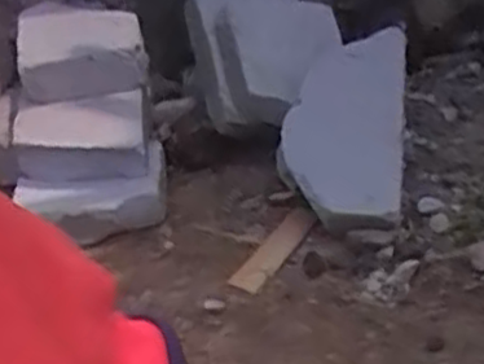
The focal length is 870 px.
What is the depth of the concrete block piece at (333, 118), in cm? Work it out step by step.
Endpoints: (342, 45), (338, 232)
Real span ≈ 30.6 cm
Span in pixels = √((342 - 338)² + (232 - 45)²) = 187 px
Depth = focal length · real span / span in pixels = 870 · 30.6 / 187 = 142.4 cm
